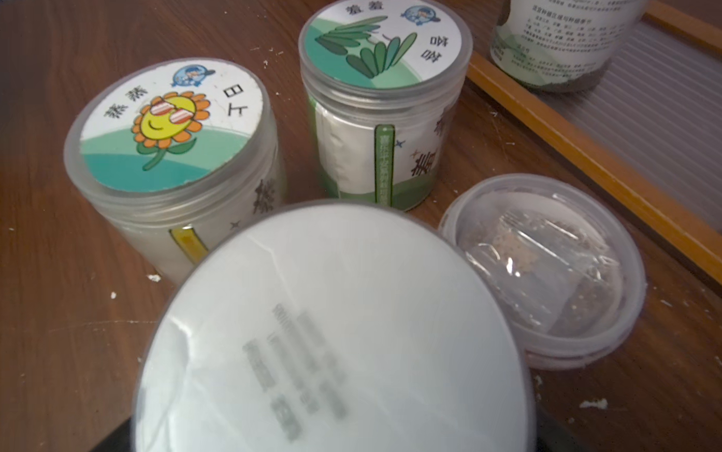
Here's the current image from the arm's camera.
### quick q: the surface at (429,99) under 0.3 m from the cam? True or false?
true

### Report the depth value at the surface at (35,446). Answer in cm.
14.7 cm

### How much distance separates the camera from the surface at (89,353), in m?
0.171 m

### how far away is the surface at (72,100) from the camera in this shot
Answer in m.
0.275 m

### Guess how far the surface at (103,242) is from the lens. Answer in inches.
8.1 in

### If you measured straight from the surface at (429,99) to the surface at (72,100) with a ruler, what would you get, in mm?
310 mm

